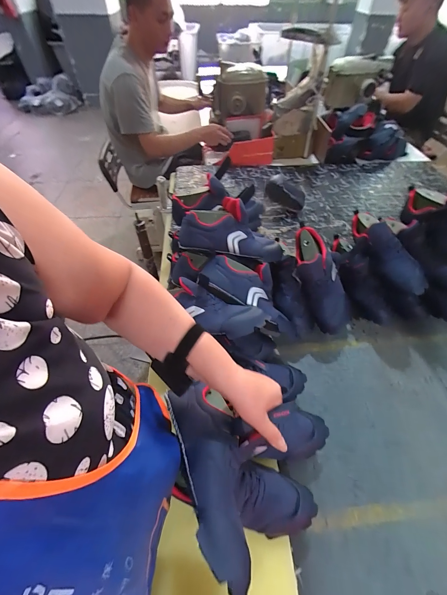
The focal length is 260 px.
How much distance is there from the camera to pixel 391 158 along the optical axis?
121.1cm

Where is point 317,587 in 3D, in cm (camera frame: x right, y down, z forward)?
(15.9, 48.8, 44.6)

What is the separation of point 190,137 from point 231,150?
0.620 ft

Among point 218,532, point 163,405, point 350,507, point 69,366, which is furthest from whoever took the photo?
point 350,507

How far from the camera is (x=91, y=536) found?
190 mm

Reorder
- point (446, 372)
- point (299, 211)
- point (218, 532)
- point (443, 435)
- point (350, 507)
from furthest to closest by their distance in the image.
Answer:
point (299, 211)
point (446, 372)
point (443, 435)
point (350, 507)
point (218, 532)

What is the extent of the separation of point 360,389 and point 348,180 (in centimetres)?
89.2

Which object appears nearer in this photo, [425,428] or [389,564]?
[389,564]

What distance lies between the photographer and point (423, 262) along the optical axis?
678mm

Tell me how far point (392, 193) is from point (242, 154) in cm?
65.2

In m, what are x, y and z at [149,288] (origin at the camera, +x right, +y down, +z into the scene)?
(-0.105, -0.013, 0.375)

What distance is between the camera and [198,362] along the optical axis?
14.47 inches

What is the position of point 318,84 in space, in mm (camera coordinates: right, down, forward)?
(357, -802, 999)

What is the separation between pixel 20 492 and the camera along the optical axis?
14.0 centimetres

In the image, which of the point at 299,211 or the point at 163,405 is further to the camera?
the point at 299,211

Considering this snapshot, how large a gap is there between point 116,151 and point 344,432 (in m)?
1.629

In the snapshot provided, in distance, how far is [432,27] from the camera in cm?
126.8

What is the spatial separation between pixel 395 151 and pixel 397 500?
1.332 meters

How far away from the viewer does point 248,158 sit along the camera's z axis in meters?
1.209

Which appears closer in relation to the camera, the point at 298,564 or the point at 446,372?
the point at 298,564

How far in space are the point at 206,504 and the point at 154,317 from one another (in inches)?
9.58

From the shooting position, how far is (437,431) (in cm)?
61.2

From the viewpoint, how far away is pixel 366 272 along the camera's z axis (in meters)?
0.679
